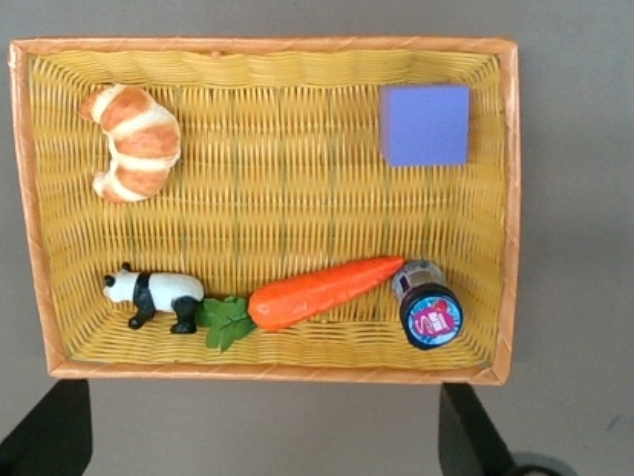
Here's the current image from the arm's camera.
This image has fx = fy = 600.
What's the camera's distance to point (581,279)? No need to be exact. Use a full sentence. -> The camera is separated from point (581,279) by 561mm.
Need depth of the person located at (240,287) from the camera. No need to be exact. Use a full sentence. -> I can't find the person in this picture.
Where in the image do you see the shallow yellow tray basket, and how far from the camera (in mm)? -> (267,49), 444mm
